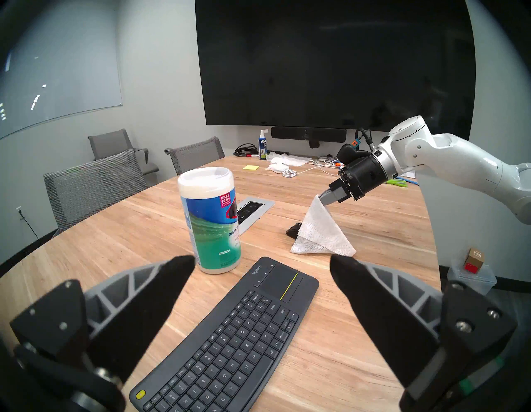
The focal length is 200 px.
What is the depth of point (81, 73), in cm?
164.5
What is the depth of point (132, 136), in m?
2.32
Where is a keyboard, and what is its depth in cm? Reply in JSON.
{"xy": [218, 371], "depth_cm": 24.6}
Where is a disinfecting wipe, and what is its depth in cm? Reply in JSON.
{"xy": [207, 192], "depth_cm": 34.8}
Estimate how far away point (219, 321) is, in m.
0.32
